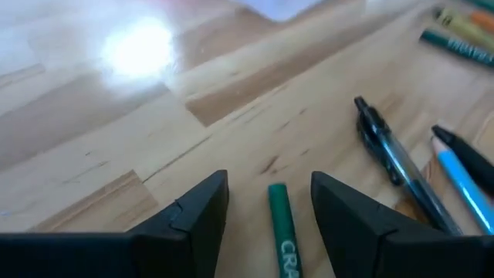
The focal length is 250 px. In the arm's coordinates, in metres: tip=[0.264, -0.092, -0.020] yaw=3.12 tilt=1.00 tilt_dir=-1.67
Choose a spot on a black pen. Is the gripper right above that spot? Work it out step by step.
Black pen: pixel (390, 154)
Where the gripper would land: (271, 184)
Offset right in the picture ≈ 0.052 m
Offset up in the picture ≈ 0.011 m
Picture right, in the arm's axes = (cos(yaw), sin(yaw)) = (cos(3.12), sin(3.12)) = (-1.000, 0.022)
Picture up, in the arm's axes = (-sin(yaw), cos(yaw)) = (-0.022, -1.000)
Move = offset right × picture right + offset up × picture up = 0.052 × (-1.000, 0.022) + 0.011 × (-0.022, -1.000) = (-0.052, -0.010) m
Target = tip + move = (0.264, -0.092) + (-0.052, -0.010) = (0.212, -0.102) m
Length of the move = √((-0.052)² + (-0.010)²) = 0.053 m
Lined up (within 0.02 m)? 0.053 ≥ 0.02, so no
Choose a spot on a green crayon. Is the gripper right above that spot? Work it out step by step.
Green crayon: pixel (282, 227)
Where the gripper would land: (271, 184)
Offset right in the picture ≈ 0.001 m
Offset up in the picture ≈ -0.021 m
Picture right, in the arm's axes = (cos(yaw), sin(yaw)) = (cos(3.12), sin(3.12)) = (-1.000, 0.022)
Picture up, in the arm's axes = (-sin(yaw), cos(yaw)) = (-0.022, -1.000)
Move = offset right × picture right + offset up × picture up = 0.001 × (-1.000, 0.022) + (-0.021) × (-0.022, -1.000) = (-0.001, 0.021) m
Target = tip + move = (0.264, -0.092) + (-0.001, 0.021) = (0.263, -0.071) m
Length of the move = √((-0.001)² + 0.021²) = 0.021 m
Lined up (within 0.02 m)? 0.021 ≥ 0.02, so no
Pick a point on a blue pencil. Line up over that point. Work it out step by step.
Blue pencil: pixel (463, 181)
Where the gripper would land: (271, 184)
Offset right in the picture ≈ 0.082 m
Offset up in the picture ≈ 0.000 m
Picture right, in the arm's axes = (cos(yaw), sin(yaw)) = (cos(3.12), sin(3.12)) = (-1.000, 0.022)
Picture up, in the arm's axes = (-sin(yaw), cos(yaw)) = (-0.022, -1.000)
Move = offset right × picture right + offset up × picture up = 0.082 × (-1.000, 0.022) + 0.000 × (-0.022, -1.000) = (-0.082, 0.002) m
Target = tip + move = (0.264, -0.092) + (-0.082, 0.002) = (0.182, -0.090) m
Length of the move = √((-0.082)² + 0.002²) = 0.082 m
Lined up before moving (within 0.02 m)? 0.082 ≥ 0.02, so no
